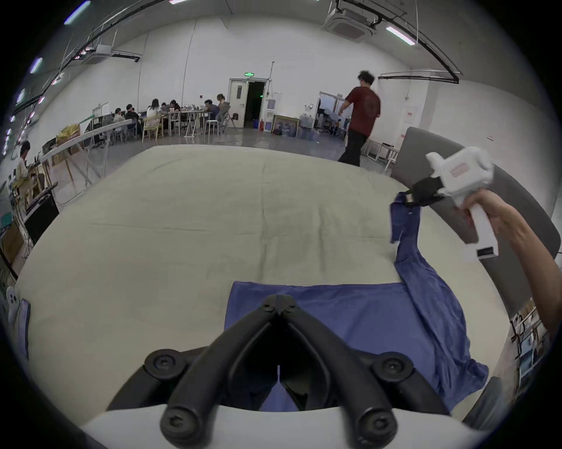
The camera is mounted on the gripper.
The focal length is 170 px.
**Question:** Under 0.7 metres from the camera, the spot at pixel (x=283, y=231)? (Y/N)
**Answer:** Y

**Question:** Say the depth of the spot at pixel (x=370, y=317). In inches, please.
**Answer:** 9.1 inches

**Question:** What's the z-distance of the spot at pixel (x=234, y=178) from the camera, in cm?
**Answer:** 57.8 centimetres

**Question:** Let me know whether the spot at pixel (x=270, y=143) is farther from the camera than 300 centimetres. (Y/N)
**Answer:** Y

